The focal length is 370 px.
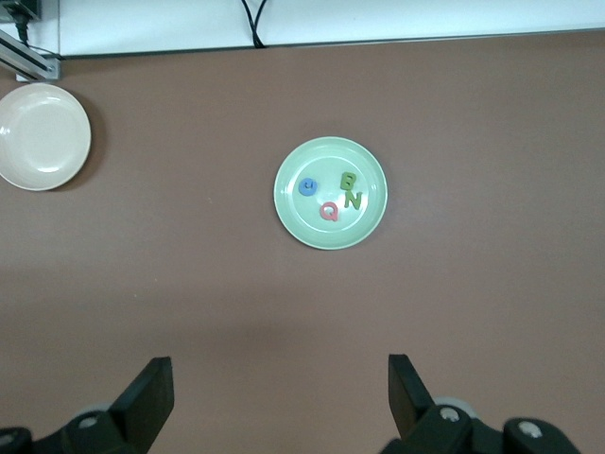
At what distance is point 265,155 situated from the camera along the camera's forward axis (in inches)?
26.45

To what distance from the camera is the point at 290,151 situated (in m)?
0.67

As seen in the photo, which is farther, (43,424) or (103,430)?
(43,424)

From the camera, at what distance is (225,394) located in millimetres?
659

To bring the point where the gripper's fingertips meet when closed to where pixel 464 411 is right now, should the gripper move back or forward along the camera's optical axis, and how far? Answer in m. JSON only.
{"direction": "back", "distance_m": 0.059}

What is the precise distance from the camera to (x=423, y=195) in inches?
25.69

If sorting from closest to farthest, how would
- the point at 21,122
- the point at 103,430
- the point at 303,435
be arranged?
the point at 103,430 < the point at 303,435 < the point at 21,122

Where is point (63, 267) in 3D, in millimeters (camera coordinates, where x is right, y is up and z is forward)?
(-456, -73, 686)

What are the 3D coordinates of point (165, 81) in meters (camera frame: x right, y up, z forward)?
(-0.262, 0.277, 0.686)

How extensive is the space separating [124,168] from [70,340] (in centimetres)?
33.8

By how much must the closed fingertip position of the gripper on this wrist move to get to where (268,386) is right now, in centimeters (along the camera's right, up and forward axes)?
(-5.4, -22.4, 49.2)

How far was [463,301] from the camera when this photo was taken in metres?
0.64

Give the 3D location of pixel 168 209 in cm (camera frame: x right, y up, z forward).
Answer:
(-25.3, 3.5, 67.9)

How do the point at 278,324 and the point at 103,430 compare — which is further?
the point at 278,324

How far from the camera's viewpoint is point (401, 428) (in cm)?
12.7

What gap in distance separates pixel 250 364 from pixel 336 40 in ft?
2.01

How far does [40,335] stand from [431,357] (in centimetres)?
72.4

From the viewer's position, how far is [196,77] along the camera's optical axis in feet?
2.24

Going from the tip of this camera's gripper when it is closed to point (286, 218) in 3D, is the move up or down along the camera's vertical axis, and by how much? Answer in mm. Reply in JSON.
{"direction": "up", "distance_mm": 78}

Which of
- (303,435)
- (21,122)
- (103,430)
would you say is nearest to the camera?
(103,430)

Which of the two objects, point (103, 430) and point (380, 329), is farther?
point (380, 329)

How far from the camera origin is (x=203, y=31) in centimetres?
68.5

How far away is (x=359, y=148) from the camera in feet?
2.12

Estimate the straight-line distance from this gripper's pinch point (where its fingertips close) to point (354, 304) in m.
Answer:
0.51

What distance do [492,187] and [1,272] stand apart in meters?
0.93

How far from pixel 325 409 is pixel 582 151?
25.31 inches

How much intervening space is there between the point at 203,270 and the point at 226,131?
10.24 inches
